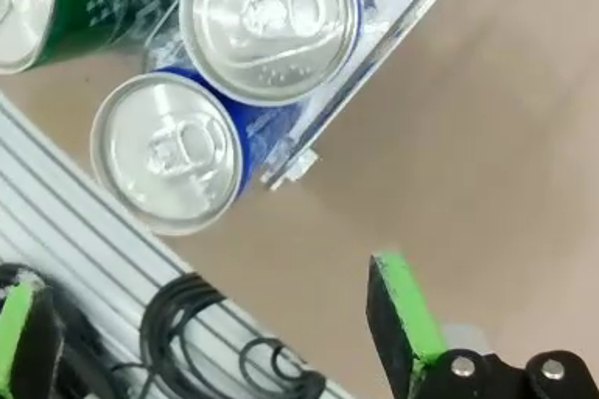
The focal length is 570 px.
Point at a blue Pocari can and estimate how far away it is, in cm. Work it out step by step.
Location: (178, 147)
Edge pixels: (120, 86), (246, 184)
Apparent size = √((246 − 120)² + (184 − 86)²) = 160 px
Physical size ≈ 5.0 cm
Distance from the camera = focal length × physical size ÷ apparent size = 570 × 5.0 ÷ 160 = 17.8 cm
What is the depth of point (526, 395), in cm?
8.9
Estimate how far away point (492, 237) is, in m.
0.295
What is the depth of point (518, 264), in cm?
29.5
